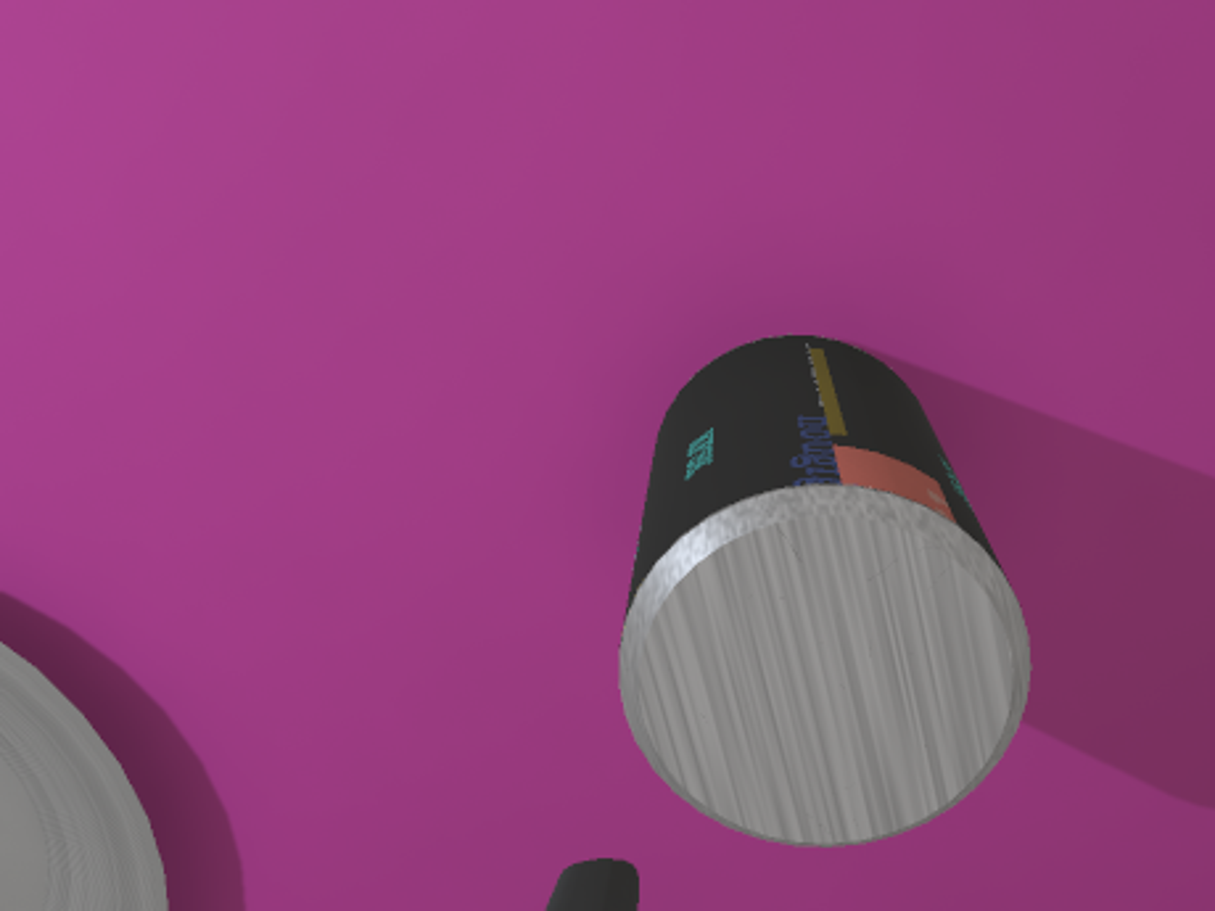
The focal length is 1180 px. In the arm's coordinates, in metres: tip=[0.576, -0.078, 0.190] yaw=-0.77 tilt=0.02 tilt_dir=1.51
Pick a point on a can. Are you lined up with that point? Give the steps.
Can: pixel (814, 603)
Where the gripper would land: (819, 304)
Error right in the picture ≈ -0.007 m
Error up in the picture ≈ -0.027 m
Picture right, in the arm's axes = (cos(yaw), sin(yaw)) = (cos(-0.77), sin(-0.77)) = (0.718, -0.696)
Picture up, in the arm's axes = (-sin(yaw), cos(yaw)) = (0.696, 0.718)
Move = error right × picture right + error up × picture up = -0.007 × (0.718, -0.696) + (-0.027) × (0.696, 0.718) = (-0.024, -0.015) m
New position = tip + move = (0.576, -0.078) + (-0.024, -0.015) = (0.552, -0.093) m
Distance to move = √((-0.024)² + (-0.015)²) = 0.028 m
Lined up (within 0.02 m)? 0.028 ≥ 0.02, so no
